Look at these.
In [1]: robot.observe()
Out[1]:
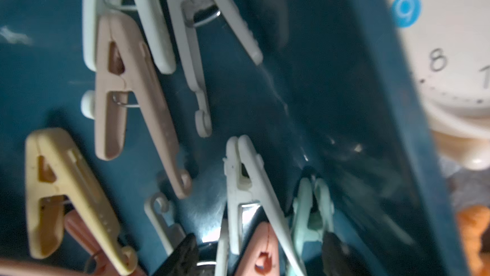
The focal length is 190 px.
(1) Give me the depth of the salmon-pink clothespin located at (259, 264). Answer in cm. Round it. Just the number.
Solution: 10
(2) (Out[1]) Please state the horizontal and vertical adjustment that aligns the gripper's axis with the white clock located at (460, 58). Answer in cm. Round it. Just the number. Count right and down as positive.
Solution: [7, -8]
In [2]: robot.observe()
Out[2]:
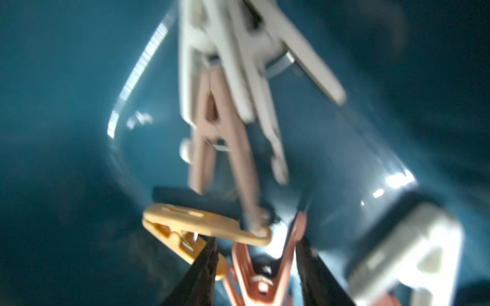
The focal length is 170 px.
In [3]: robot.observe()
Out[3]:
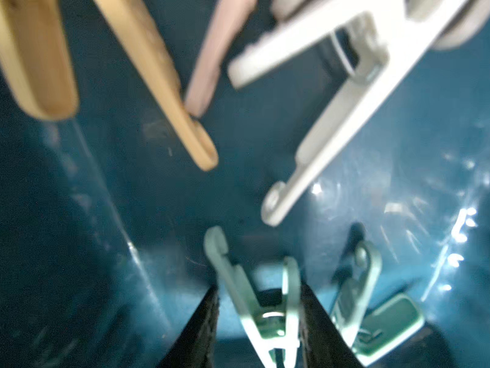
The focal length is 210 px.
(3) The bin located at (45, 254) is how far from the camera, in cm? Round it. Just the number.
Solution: 6
